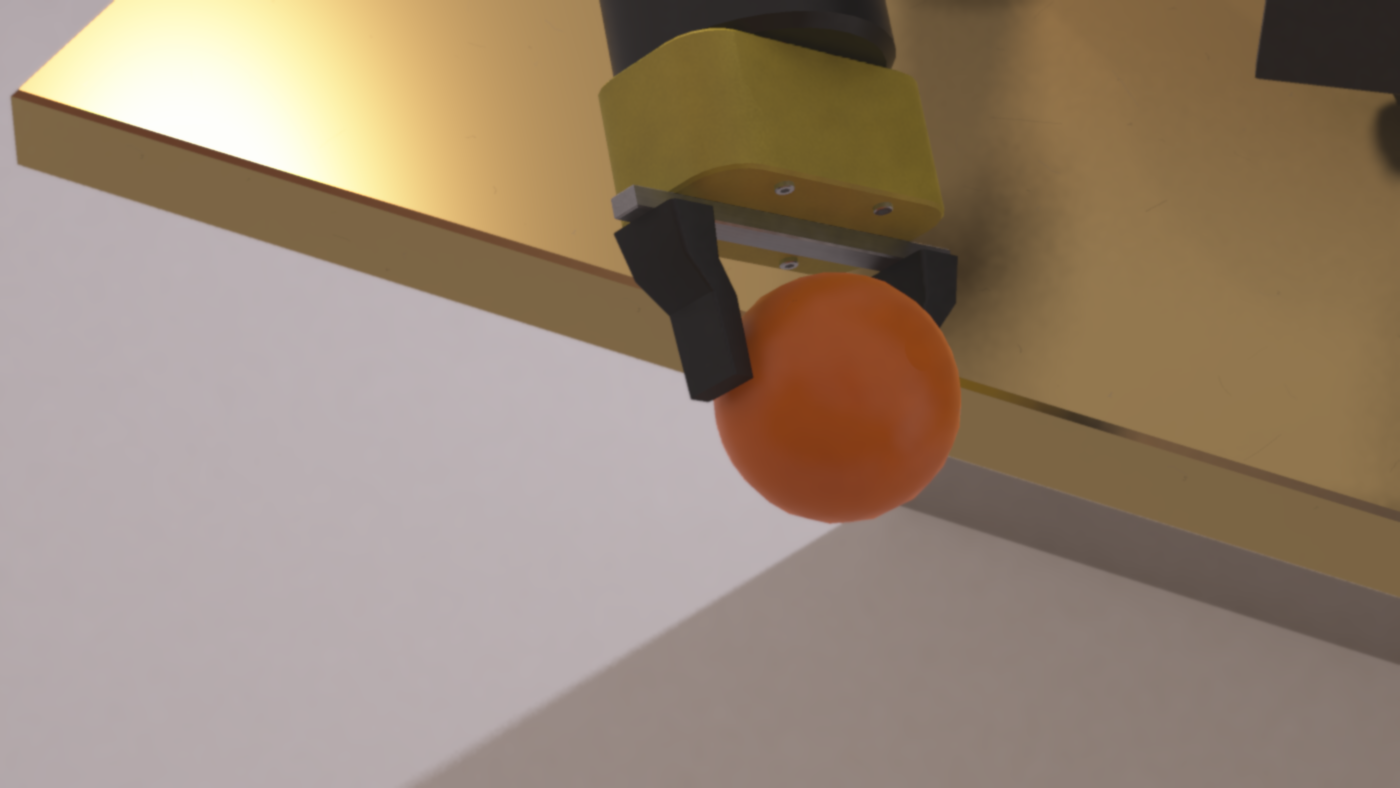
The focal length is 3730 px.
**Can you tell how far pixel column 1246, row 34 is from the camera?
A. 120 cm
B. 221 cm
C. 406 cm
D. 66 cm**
A

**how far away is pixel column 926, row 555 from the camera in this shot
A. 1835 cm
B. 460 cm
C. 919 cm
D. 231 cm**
D

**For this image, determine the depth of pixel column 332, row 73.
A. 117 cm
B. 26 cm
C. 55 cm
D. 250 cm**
A

